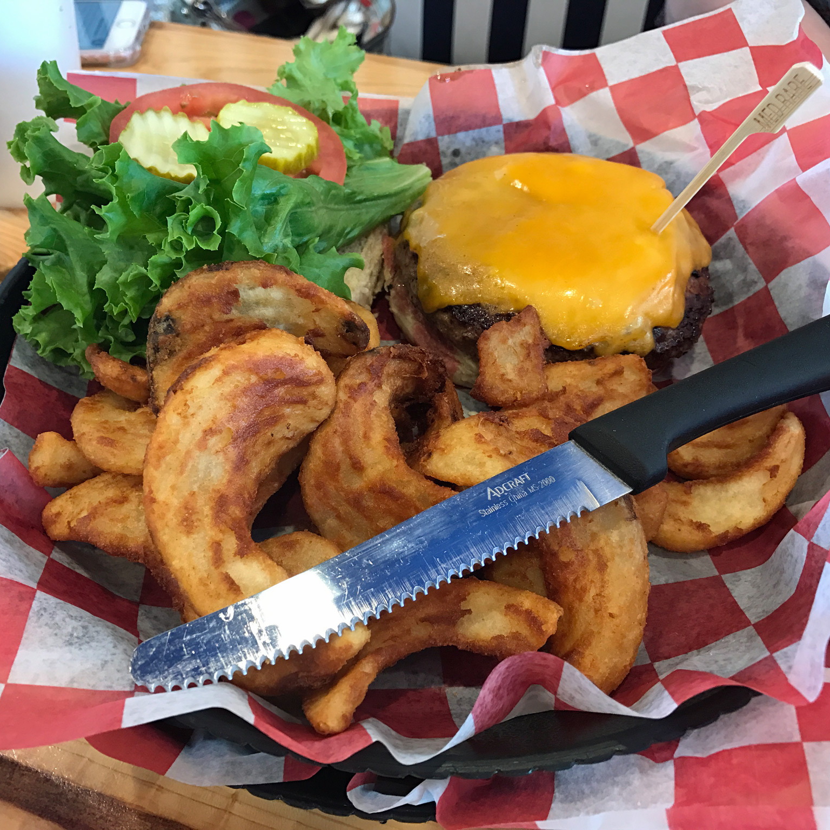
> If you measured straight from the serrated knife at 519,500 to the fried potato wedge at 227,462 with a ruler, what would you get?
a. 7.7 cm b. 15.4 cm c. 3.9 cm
a. 7.7 cm
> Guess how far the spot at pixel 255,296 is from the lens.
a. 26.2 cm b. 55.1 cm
a. 26.2 cm
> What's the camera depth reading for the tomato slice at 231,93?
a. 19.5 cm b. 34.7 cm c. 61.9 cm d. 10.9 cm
b. 34.7 cm
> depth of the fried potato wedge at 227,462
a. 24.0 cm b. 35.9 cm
a. 24.0 cm
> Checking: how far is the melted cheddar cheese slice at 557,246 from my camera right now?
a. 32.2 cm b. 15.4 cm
a. 32.2 cm
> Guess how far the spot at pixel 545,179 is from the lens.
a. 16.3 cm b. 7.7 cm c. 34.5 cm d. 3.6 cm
c. 34.5 cm
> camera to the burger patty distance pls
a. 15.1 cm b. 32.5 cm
b. 32.5 cm
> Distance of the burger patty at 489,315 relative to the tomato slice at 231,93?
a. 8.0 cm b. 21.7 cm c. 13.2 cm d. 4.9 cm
c. 13.2 cm
